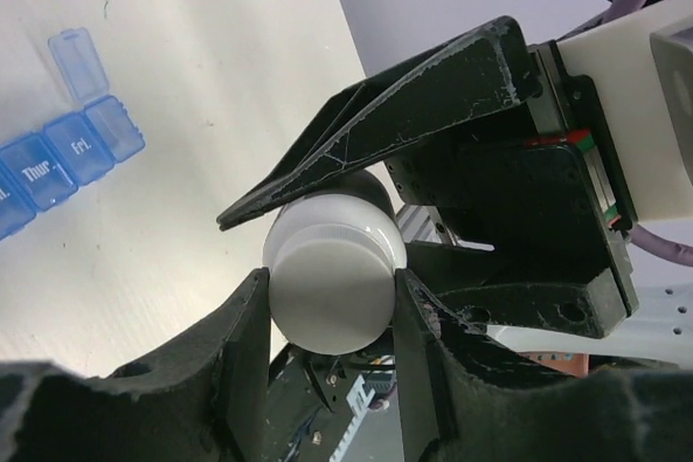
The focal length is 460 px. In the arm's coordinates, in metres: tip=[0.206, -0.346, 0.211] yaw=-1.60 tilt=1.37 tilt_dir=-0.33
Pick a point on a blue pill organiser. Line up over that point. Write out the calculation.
Blue pill organiser: pixel (33, 173)
Going straight down, the gripper lands at: (41, 319)
Gap right in the image ≈ -0.029 m
Gap up in the image ≈ 0.072 m
Image right, in the arm's axes = (cos(yaw), sin(yaw)) = (cos(-1.60), sin(-1.60)) = (-0.029, -1.000)
Image up, in the arm's axes = (-sin(yaw), cos(yaw)) = (1.000, -0.029)
Move = gap right * image right + gap up * image up = -0.029 * (-0.029, -1.000) + 0.072 * (1.000, -0.029) = (0.073, 0.027) m
Target = tip + move = (0.206, -0.346) + (0.073, 0.027) = (0.279, -0.319) m
Distance to move = sqrt(0.073^2 + 0.027^2) = 0.078 m
Lined up to begin with (within 0.02 m)? 0.078 >= 0.02, so no
